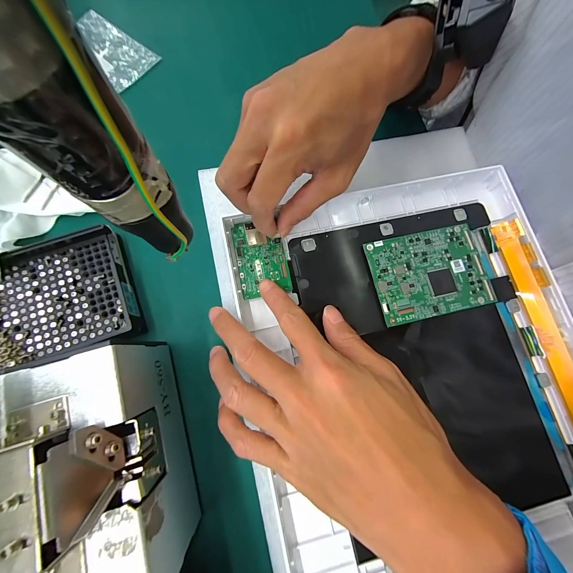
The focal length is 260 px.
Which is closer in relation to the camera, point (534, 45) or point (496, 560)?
point (496, 560)

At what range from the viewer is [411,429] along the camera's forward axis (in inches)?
5.21

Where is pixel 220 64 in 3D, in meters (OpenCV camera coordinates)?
(-0.117, -0.396, 0.469)

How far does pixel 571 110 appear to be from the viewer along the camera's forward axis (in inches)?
7.46

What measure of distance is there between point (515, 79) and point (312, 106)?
0.181 m

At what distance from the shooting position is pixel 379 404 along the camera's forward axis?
136 mm

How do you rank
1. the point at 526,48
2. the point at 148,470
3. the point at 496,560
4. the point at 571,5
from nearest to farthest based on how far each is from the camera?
the point at 496,560 < the point at 148,470 < the point at 571,5 < the point at 526,48

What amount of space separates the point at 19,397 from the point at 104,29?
355 mm

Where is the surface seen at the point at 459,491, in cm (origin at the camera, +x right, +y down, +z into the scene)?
(7.8, 9.2, 11.8)

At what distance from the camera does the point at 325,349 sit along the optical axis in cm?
15.6

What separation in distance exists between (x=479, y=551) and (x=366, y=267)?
0.541 feet

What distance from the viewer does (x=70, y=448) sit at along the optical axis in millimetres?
111

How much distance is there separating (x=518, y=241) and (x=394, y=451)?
0.205 metres

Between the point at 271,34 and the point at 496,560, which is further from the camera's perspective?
the point at 271,34

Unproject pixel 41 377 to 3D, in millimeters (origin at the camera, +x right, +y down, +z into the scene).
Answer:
(-119, 44, 127)

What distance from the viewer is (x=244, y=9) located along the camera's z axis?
0.395m

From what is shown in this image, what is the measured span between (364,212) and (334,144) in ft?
0.311

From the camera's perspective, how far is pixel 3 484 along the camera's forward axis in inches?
3.87

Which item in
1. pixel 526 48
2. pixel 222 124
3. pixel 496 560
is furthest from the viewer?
pixel 222 124

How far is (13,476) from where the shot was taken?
0.326 ft

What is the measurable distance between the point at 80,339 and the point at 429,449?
236mm

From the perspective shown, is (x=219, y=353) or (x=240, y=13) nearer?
(x=219, y=353)

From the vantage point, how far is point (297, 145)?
0.139 m
